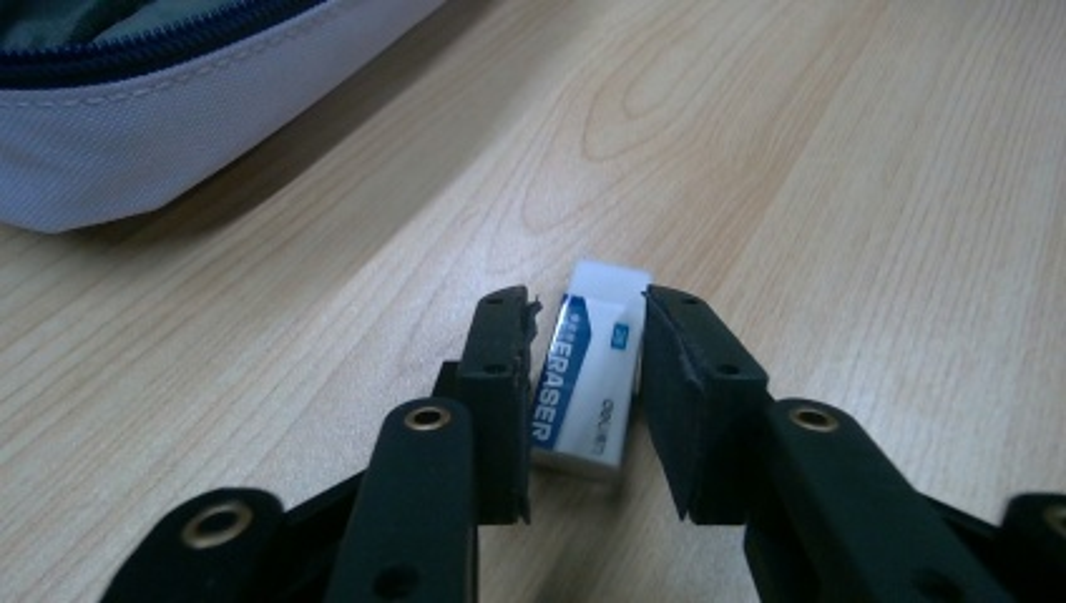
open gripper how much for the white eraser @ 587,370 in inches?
Best guess: 0.6 in.
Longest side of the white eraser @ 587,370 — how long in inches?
around 1.5 in
